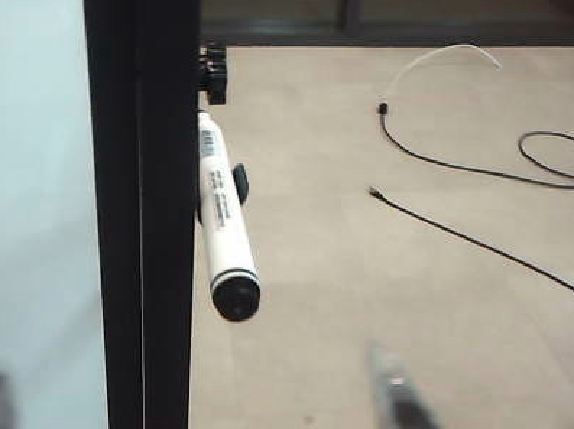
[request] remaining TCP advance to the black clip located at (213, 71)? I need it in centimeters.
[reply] 13.5 centimeters
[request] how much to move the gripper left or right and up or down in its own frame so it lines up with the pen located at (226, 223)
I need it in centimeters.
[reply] left: 0.4 centimeters, down: 6.2 centimeters
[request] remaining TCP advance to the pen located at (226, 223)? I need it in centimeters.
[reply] 11.0 centimeters
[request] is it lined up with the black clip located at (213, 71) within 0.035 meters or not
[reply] yes
